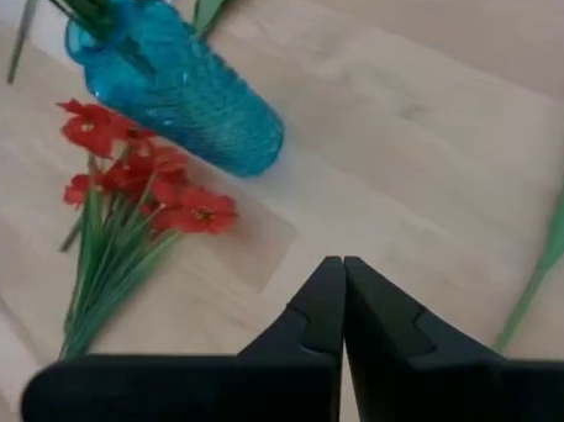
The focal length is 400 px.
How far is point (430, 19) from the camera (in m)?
0.257
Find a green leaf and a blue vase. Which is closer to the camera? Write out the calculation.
Green leaf: at (205, 14), depth ~ 31.2 cm
Blue vase: at (186, 96), depth ~ 18.4 cm
Depths: 18.4 < 31.2
Closer to the camera: blue vase
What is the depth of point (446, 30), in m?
0.252
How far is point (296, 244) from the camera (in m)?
0.254
